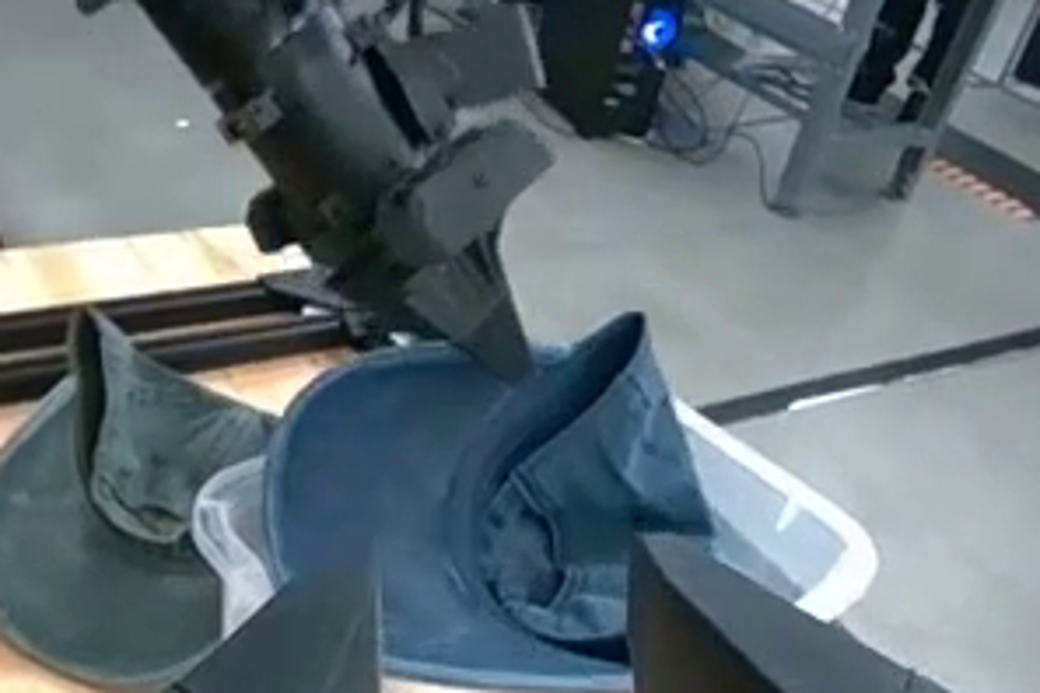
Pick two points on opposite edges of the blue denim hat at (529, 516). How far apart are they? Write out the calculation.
True size ≈ 16.3 cm
Opposite edges: (272, 553), (698, 492)
Apparent size = √((698 − 272)² + (553 − 492)²) = 430 px
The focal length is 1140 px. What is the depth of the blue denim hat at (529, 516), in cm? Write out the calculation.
Depth = focal length × true size / apparent size = 1140 × 16.3 / 430 = 43.2 cm
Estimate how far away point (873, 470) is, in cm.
243.5
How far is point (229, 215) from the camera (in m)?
2.832
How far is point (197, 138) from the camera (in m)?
3.181
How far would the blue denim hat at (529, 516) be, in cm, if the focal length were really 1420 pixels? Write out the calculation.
Depth = focal length × true size / apparent size = 1420 × 16.3 / 430 = 53.8 cm
